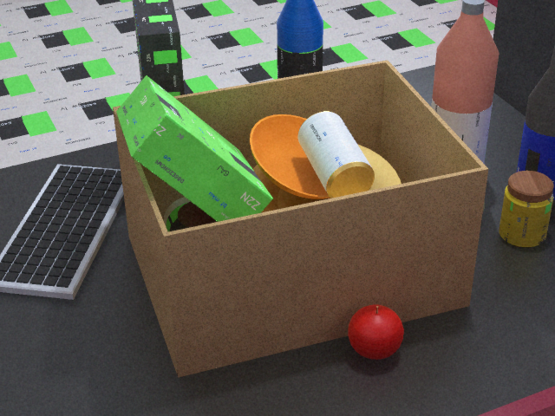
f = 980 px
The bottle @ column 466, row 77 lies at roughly 137 cm from the camera.
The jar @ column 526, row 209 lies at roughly 136 cm from the camera.
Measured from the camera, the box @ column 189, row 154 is 112 cm away.
